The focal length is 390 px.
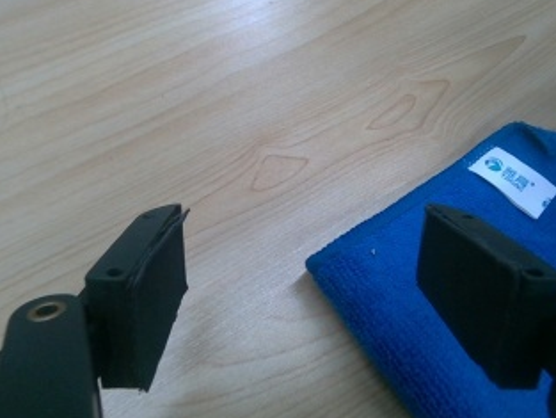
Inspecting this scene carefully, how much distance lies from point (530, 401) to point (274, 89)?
0.17 m

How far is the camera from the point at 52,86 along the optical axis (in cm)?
18.6

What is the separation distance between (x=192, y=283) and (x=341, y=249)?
0.195 feet

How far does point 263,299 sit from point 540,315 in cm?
9.8

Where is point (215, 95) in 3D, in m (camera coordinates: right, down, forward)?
(-0.032, -0.058, 0.195)

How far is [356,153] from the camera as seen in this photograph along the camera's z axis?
0.616 ft

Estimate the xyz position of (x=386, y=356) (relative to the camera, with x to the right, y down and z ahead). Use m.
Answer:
(0.037, 0.051, 0.135)

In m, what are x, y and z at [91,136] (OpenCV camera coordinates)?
(-0.087, -0.034, 0.176)

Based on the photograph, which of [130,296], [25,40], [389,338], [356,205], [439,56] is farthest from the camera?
[439,56]

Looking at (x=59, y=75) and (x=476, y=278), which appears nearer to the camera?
(x=476, y=278)

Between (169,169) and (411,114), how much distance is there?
0.413ft

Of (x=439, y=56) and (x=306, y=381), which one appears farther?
(x=439, y=56)

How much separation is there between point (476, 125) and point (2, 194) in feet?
0.75

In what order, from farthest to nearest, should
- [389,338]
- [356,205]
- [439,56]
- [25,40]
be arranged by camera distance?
[439,56], [25,40], [356,205], [389,338]

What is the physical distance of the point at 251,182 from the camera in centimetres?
17.4

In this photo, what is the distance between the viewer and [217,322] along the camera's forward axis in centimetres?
14.5

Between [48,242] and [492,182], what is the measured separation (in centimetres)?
19.2

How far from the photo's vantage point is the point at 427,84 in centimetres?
21.4

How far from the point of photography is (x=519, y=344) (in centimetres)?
7.2

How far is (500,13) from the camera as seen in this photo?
0.820 feet

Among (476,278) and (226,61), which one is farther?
(226,61)

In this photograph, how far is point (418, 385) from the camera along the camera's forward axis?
13.1 cm

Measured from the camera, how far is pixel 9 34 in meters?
0.20
